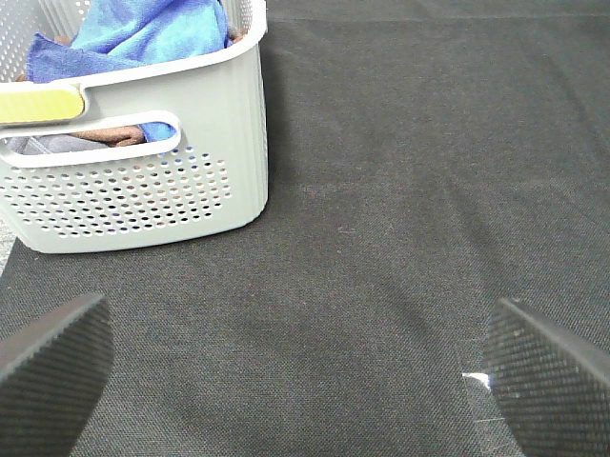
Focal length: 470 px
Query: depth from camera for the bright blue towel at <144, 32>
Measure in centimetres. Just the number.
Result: 50.1
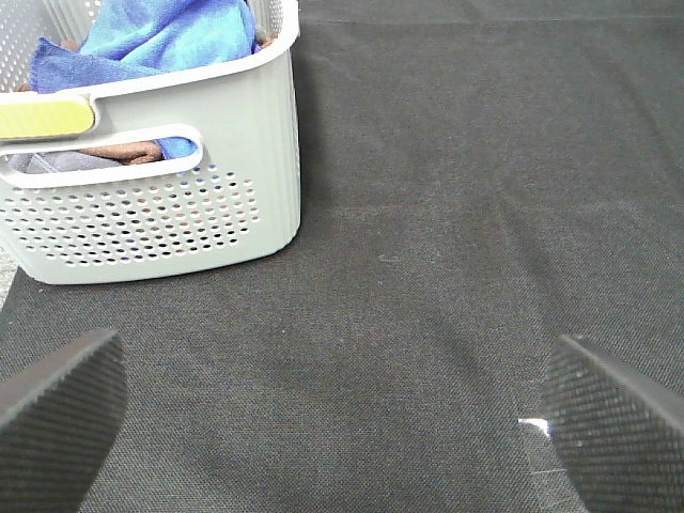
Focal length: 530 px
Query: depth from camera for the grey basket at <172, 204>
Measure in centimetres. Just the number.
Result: 36.8
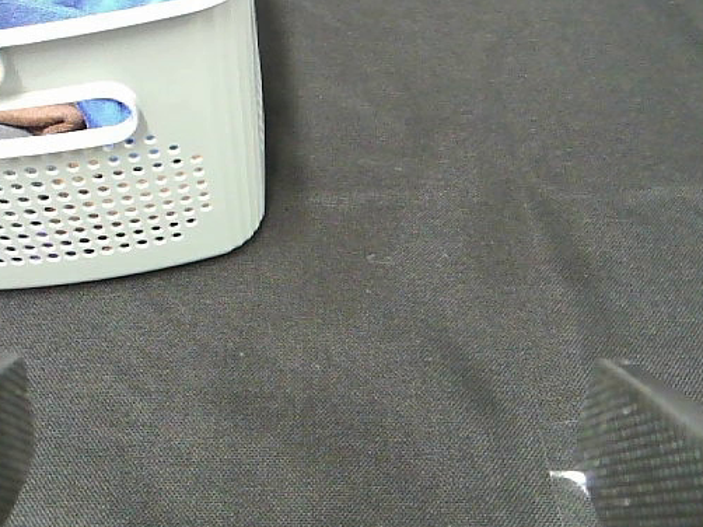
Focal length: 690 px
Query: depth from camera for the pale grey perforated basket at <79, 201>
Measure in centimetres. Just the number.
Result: 36.5
